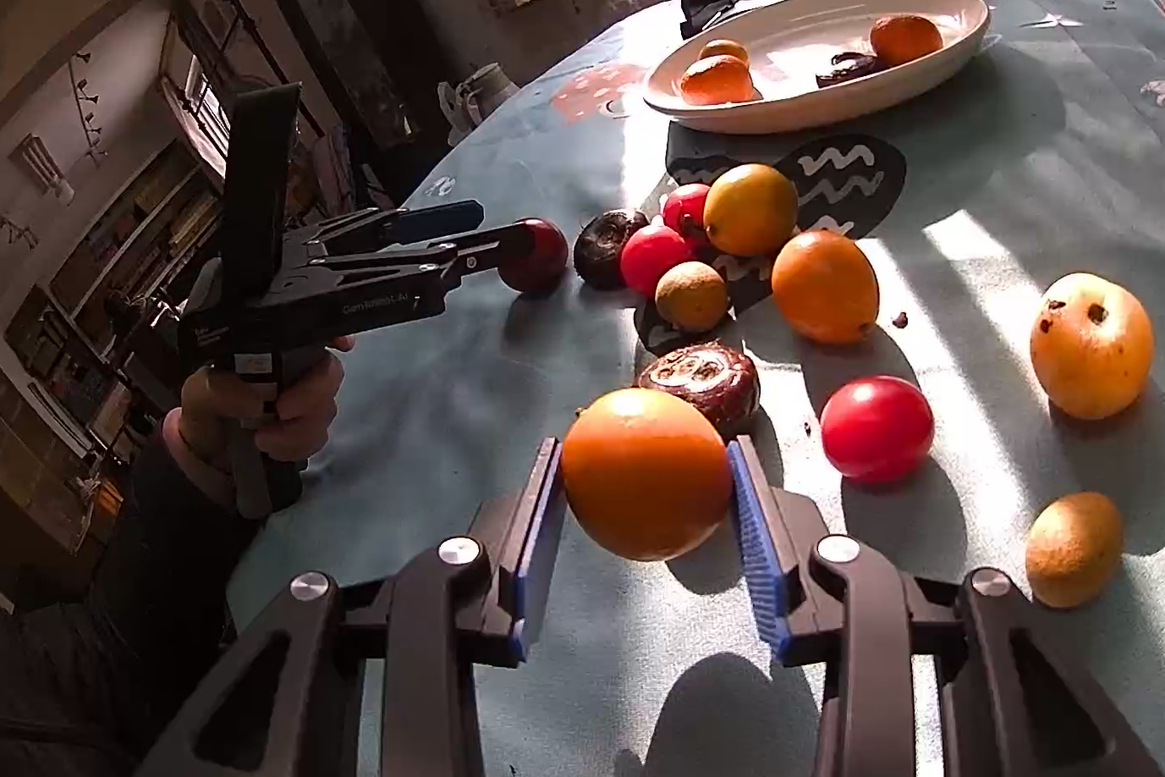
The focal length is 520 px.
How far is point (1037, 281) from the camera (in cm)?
14.4
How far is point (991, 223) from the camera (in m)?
0.17
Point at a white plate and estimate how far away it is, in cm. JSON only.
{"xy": [953, 60], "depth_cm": 21.6}
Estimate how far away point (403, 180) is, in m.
1.81
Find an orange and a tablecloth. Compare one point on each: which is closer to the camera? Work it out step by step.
Orange: pixel (645, 472), depth ≈ 10.3 cm
Tablecloth: pixel (1080, 174), depth ≈ 15.9 cm
Comparison: 10.3 < 15.9
Closer to the camera: orange
